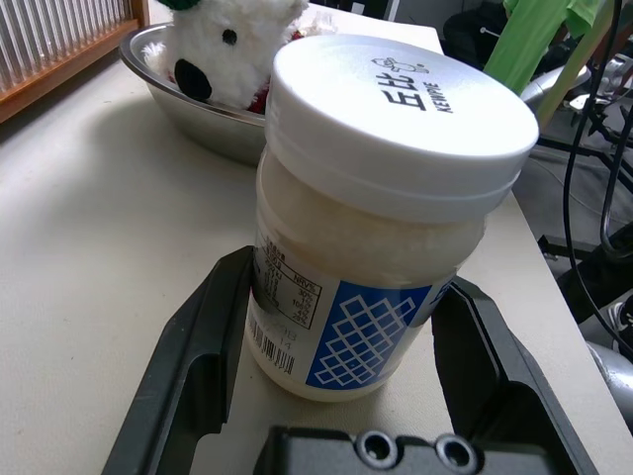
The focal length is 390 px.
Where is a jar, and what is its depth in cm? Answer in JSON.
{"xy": [397, 145], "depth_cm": 6.0}
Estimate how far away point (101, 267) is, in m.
0.153
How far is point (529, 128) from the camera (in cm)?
7.3
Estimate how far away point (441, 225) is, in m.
0.072
